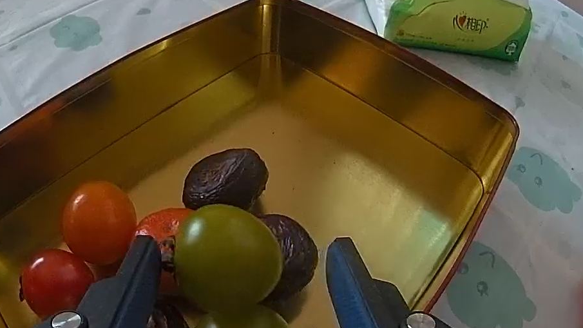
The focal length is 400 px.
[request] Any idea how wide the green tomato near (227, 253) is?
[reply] Roughly 3.2 centimeters.
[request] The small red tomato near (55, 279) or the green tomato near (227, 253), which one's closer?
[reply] The green tomato.
